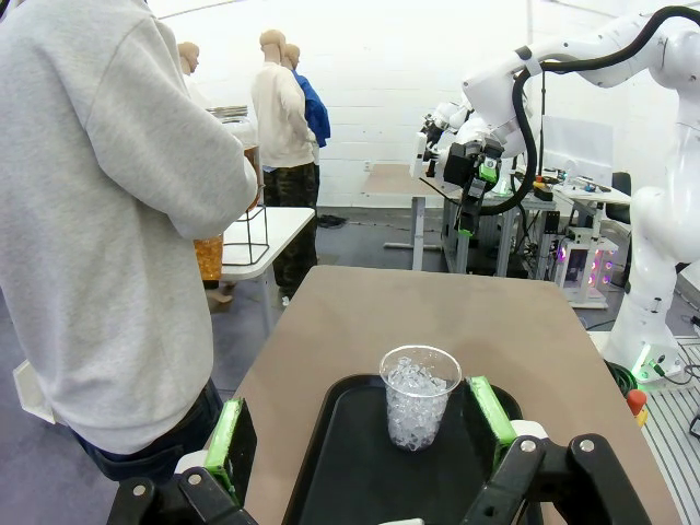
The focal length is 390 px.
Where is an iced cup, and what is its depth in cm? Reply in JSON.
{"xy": [417, 397], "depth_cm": 38.8}
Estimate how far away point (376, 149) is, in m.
3.977
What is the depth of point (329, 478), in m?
0.408
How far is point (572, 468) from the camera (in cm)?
8.5
